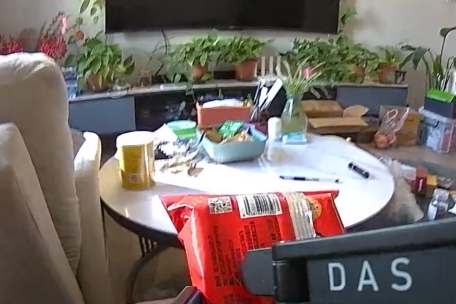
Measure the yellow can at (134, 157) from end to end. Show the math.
True span ≈ 13.5 cm
Endpoints: (134, 131), (135, 189)
Apparent span = √((135 − 134)² + (189 − 131)²) = 58 px
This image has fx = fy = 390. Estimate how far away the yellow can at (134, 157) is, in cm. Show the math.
Distance from the camera = focal length × true span ÷ apparent span = 390 × 13.5 ÷ 58 = 90.8 cm
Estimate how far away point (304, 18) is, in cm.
249.8
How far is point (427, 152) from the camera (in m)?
2.573
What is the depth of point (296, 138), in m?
1.230
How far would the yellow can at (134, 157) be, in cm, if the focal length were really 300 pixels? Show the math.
Distance from the camera = focal length × true span ÷ apparent span = 300 × 13.5 ÷ 58 = 69.8 cm
